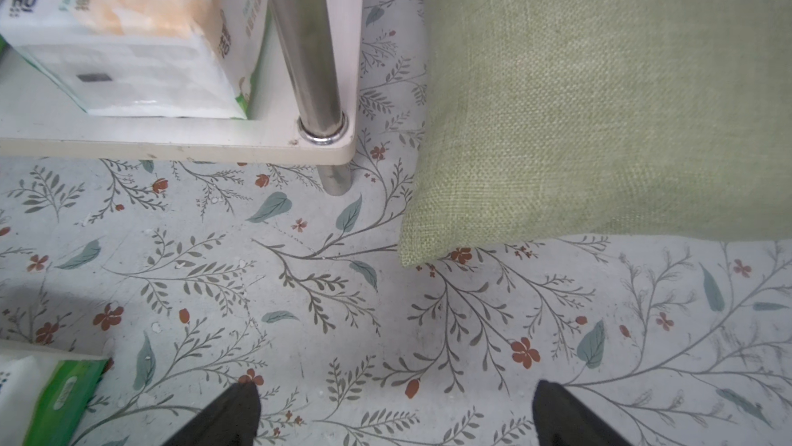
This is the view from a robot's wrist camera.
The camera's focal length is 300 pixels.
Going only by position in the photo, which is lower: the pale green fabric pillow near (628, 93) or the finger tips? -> In the photo, the finger tips appear lower than the pale green fabric pillow near (628, 93).
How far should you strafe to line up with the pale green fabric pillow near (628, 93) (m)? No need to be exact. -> About 0.11 m to the right, I think.
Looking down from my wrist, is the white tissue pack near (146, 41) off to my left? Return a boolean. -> true
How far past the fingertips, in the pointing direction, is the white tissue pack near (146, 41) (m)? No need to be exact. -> 0.09 m or so.
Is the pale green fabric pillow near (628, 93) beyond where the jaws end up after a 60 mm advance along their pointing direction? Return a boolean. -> true
